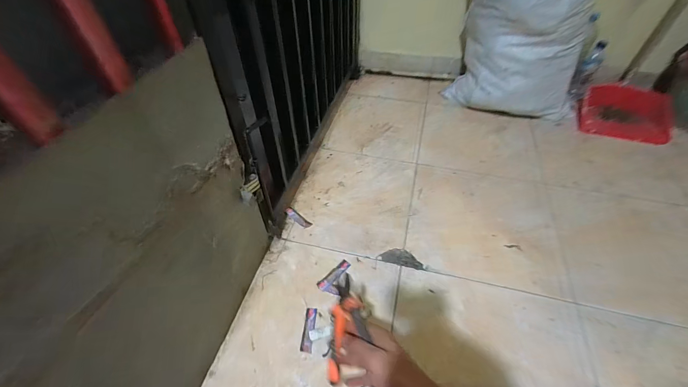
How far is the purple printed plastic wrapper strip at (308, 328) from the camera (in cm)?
67.4
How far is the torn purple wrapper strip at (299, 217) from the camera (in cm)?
88.8
